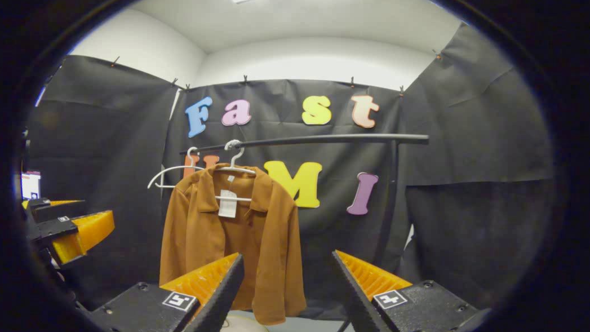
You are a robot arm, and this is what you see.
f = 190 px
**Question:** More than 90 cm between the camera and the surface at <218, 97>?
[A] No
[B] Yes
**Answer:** [B] Yes

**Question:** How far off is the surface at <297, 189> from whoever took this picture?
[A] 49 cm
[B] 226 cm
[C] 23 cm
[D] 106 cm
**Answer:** [D] 106 cm

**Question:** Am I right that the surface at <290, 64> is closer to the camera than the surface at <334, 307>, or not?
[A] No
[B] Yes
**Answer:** [A] No

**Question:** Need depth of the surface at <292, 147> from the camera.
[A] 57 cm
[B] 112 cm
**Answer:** [B] 112 cm

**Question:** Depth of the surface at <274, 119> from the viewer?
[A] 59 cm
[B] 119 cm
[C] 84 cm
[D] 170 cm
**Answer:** [B] 119 cm

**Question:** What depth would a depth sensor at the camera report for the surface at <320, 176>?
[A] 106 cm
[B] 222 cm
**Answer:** [A] 106 cm

